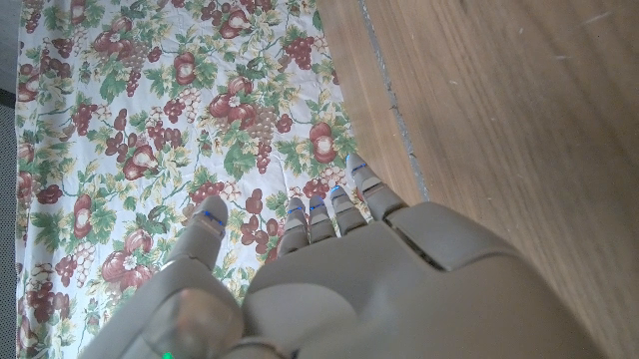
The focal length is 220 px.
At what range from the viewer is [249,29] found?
0.61m

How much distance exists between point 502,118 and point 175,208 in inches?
23.19

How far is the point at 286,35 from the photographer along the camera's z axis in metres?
0.59

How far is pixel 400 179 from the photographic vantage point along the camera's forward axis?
1.014ft

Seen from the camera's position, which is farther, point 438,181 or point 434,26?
point 438,181

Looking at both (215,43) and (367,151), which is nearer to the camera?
(367,151)

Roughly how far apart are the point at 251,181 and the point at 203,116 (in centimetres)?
20.7

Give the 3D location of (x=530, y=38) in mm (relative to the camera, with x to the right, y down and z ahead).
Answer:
(103, -64, 106)

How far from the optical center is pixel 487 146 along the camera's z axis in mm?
147

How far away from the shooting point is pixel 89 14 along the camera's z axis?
0.66 meters

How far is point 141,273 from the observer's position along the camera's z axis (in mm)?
494

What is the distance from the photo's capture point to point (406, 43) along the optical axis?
210 mm

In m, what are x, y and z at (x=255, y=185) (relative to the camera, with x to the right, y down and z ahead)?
(-0.138, 0.003, 0.522)

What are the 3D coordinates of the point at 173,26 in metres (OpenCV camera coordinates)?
(-0.396, -0.408, 0.626)

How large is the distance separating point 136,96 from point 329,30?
20.58 inches

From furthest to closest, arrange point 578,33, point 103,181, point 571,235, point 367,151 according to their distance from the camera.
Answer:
point 103,181 → point 367,151 → point 571,235 → point 578,33

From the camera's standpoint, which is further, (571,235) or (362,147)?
(362,147)

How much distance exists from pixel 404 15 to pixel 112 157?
69.1cm

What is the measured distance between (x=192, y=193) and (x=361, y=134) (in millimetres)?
406

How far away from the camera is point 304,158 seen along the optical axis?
0.53 metres

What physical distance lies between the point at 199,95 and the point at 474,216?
24.75 inches

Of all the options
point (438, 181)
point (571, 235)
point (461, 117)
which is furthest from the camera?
point (438, 181)

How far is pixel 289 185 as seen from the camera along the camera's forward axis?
1.700ft
